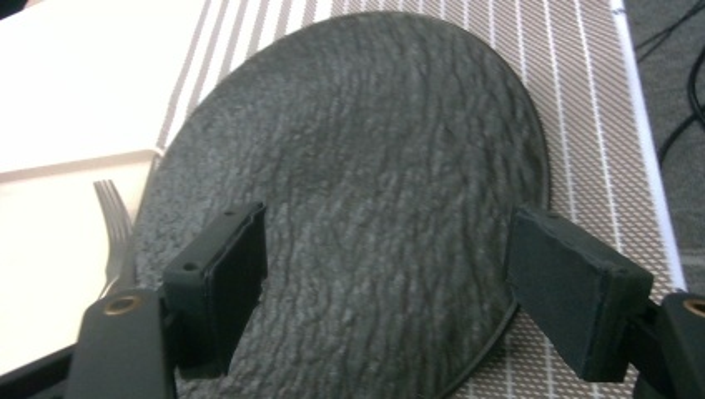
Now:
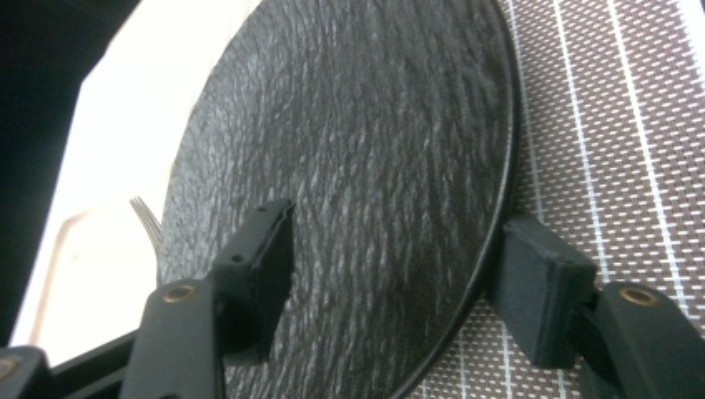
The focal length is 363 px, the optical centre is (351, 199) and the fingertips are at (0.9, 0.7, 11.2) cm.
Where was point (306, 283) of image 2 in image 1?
[324, 299]
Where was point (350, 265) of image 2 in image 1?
[375, 287]
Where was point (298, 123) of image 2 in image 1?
[321, 150]
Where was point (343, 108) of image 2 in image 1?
[374, 149]
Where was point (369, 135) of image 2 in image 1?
[401, 178]
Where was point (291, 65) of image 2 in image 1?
[319, 96]
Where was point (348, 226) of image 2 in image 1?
[374, 253]
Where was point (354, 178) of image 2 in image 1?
[383, 213]
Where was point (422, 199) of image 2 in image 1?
[455, 243]
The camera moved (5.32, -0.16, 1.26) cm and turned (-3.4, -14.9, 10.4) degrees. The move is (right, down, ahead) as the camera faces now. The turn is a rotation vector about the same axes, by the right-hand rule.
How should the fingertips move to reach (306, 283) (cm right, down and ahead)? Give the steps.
In image 1: (324, 299)
Lens distortion: small
With the camera's turn undone = (324, 299) rotated by (3.4, 14.9, -10.4) degrees = (435, 273)
Disparity in x = 435 - 306 = 129 px
Pixels from centre = 435 - 351 = 84 px
Depth = (focal length * move right - pixels from centre * move ahead) / disparity = (363 * 5.32 - 84 * 1.26) / 129 = (1931.16 - 105.84) / 129 = 1825.32 / 129 = 14.1 cm
Right of the camera = (x - centre x) * depth / focal length = (306 - 351) * 14.1 / 363 = -1.7 cm
Down from the camera = (y - centre y) * depth / focal length = (283 - 199) * 14.1 / 363 = 3.3 cm
Offset = (right, down, depth) - fingertips = (-1.7, 3.3, 14.1) - (0.9, 0.7, 11.2) = (-2.6, 2.6, 2.9) cm
Is that point where the fingertips would close? no
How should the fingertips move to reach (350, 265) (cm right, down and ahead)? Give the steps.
In image 1: (375, 287)
Lens distortion: small
With the camera's turn undone = (375, 287) rotated by (3.4, 14.9, -10.4) degrees = (487, 254)
Disparity in x = 487 - 350 = 137 px
Pixels from centre = 487 - 351 = 136 px
Depth = (focal length * move right - pixels from centre * move ahead) / disparity = (363 * 5.32 - 136 * 1.26) / 137 = (1931.16 - 171.36) / 137 = 1759.8 / 137 = 12.8 cm
Right of the camera = (x - centre x) * depth / focal length = (350 - 351) * 12.8 / 363 = 0.0 cm
Down from the camera = (y - centre y) * depth / focal length = (265 - 199) * 12.8 / 363 = 2.3 cm
Offset = (right, down, depth) - fingertips = (0.0, 2.3, 12.8) - (0.9, 0.7, 11.2) = (-0.9, 1.6, 1.6) cm
Is that point where the fingertips would close? no
